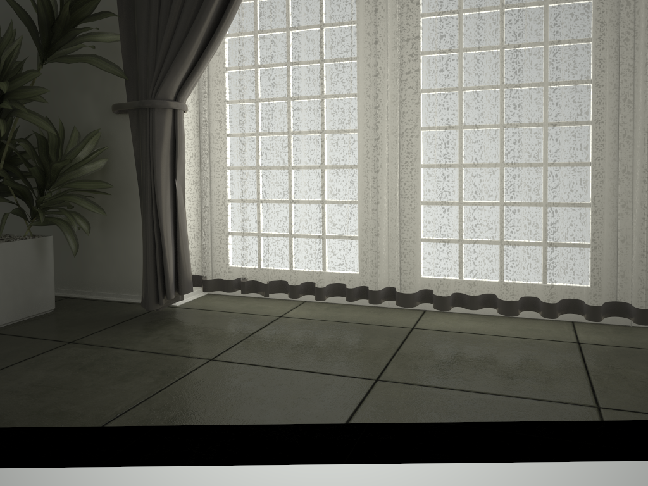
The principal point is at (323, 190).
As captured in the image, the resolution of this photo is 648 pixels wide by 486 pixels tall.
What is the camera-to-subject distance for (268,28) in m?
2.45

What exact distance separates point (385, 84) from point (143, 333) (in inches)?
54.6

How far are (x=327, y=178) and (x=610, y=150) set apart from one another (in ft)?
3.53

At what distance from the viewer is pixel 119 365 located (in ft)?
6.14

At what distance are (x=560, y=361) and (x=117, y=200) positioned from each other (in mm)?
2118

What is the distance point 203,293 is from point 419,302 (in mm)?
1206

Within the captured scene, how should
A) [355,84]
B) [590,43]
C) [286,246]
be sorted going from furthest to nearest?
1. [286,246]
2. [355,84]
3. [590,43]

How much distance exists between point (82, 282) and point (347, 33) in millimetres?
1853

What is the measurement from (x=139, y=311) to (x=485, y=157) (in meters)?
1.69

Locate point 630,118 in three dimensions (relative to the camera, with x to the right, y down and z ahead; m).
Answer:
(1.10, -0.26, 2.00)

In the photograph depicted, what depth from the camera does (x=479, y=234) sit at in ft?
7.06

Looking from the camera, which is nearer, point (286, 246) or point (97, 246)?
point (286, 246)

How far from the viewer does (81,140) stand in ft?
9.40

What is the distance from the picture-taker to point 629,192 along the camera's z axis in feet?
6.60

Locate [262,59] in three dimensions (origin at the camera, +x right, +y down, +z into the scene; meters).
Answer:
(-0.27, -0.57, 2.45)

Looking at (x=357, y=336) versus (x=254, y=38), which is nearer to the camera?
(x=357, y=336)

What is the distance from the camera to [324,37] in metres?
2.30

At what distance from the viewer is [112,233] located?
2822mm

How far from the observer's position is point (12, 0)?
7.24 feet

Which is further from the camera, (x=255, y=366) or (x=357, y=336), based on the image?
(x=357, y=336)

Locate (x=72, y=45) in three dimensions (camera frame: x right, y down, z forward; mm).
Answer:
(-1115, -643, 2477)

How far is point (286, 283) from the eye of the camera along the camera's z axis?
2466mm

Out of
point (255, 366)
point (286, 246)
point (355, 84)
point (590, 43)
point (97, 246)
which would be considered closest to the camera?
point (255, 366)
